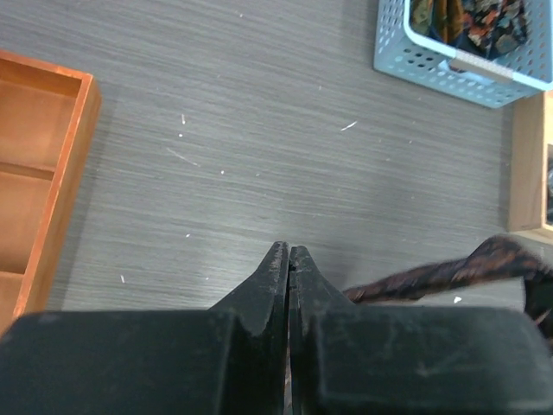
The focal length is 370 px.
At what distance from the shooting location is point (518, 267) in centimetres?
22.1

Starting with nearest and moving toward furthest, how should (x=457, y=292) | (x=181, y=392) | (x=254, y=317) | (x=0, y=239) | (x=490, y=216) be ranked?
(x=181, y=392) → (x=254, y=317) → (x=0, y=239) → (x=457, y=292) → (x=490, y=216)

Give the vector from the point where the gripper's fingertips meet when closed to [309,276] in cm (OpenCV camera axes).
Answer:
(0.5, 0.1, -4.3)

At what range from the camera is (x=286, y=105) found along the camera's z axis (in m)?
0.42

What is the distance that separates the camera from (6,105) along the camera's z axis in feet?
1.13

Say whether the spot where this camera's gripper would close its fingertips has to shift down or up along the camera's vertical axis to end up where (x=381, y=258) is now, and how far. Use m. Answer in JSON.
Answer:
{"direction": "down", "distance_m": 0.038}

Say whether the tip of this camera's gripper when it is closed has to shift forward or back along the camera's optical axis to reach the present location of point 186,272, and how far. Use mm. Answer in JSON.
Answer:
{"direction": "forward", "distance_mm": 209}

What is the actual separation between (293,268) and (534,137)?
48.5 cm

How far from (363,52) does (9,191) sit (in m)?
0.40

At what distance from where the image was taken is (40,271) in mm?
295

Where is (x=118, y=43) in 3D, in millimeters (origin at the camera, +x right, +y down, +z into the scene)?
(-159, -165, 383)

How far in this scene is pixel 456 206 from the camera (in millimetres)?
452

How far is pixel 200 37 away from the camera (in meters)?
0.41

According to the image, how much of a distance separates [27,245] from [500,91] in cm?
53.5

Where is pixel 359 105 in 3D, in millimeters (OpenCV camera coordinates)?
(100, -123, 443)

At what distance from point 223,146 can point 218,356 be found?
1.205ft

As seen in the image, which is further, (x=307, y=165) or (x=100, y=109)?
(x=307, y=165)

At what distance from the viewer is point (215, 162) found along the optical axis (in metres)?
0.39

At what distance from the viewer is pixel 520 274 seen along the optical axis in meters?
0.22

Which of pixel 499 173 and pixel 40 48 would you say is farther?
pixel 499 173

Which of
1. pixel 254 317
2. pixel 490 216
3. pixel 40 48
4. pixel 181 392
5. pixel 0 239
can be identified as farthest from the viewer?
pixel 490 216

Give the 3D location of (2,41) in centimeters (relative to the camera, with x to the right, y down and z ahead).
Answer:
(-25.4, -15.4, 35.6)

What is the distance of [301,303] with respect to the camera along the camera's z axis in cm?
8.6

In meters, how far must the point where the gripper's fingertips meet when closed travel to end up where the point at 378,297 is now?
0.16

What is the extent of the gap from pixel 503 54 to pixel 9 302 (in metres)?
0.63

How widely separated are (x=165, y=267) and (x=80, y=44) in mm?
234

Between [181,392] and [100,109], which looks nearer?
[181,392]
